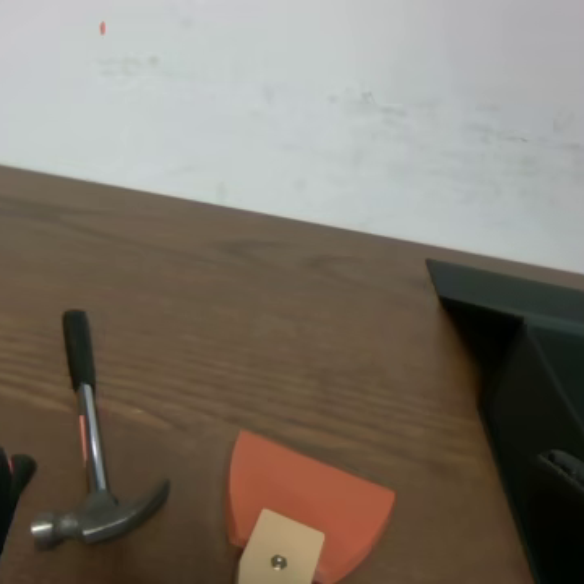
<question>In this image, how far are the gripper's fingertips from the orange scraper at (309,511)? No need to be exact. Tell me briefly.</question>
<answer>197 millimeters from the fingertips.</answer>
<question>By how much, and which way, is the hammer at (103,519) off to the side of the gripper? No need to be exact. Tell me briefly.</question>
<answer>Probably 79 millimeters left.</answer>
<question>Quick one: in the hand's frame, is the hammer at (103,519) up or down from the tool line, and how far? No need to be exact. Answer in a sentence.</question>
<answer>Move the gripper 133 millimeters down.</answer>
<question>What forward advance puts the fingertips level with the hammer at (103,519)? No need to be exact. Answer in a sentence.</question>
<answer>I'd say 104 millimeters.</answer>
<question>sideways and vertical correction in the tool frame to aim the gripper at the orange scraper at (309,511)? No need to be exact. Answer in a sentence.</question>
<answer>Shift 20 millimeters right and 151 millimeters down.</answer>
